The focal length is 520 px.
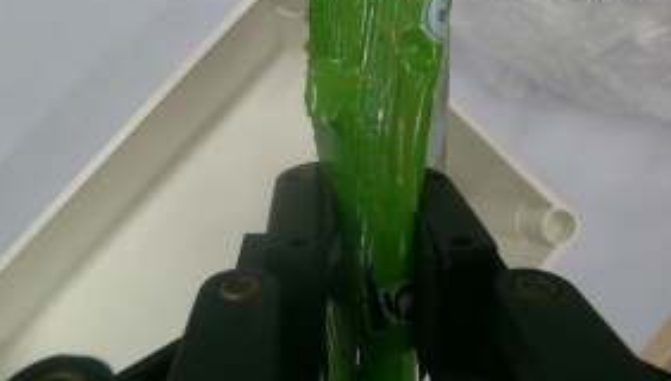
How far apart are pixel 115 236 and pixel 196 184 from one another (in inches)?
2.32

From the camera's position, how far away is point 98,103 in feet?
1.016

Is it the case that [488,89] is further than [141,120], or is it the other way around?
[488,89]

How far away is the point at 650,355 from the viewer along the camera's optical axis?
34.6 cm

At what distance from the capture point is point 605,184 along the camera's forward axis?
13.24 inches

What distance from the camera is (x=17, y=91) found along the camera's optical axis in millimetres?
305

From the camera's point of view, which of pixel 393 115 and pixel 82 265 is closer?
pixel 393 115

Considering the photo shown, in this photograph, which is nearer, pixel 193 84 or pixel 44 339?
pixel 193 84

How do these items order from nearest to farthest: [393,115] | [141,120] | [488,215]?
[393,115] < [141,120] < [488,215]

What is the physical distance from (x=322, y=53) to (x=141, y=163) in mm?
207

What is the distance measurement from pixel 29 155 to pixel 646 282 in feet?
1.305

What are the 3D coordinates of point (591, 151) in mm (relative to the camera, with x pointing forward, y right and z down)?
(334, 162, -25)

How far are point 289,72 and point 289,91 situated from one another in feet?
0.038

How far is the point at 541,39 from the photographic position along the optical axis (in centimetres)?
31.2

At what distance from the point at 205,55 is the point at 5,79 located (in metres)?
0.159

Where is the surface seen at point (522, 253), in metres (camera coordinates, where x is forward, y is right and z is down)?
(0.269, 0.095, 0.032)

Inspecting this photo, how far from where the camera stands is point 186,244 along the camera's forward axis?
31.4 centimetres

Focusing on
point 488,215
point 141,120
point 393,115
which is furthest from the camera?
point 488,215

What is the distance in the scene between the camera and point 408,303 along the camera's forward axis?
9.4 cm

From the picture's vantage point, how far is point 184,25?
12.27 inches

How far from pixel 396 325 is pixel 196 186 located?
24.1 cm

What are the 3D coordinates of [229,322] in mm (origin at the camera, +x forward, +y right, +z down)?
(65, -13, 17)

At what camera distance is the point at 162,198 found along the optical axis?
31.2 centimetres
